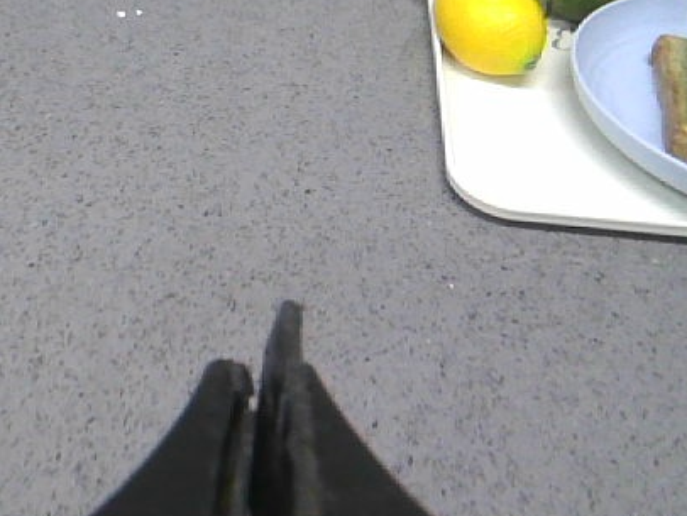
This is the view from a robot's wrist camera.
> Are the camera and the surface at (x=412, y=141) separated by more than 13 in? Yes or no?
yes
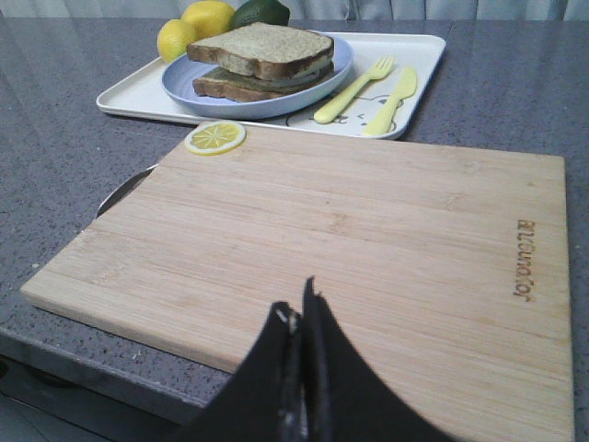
> Are the camera and the surface at (x=509, y=199) separated by more than 30 in? Yes or no?
no
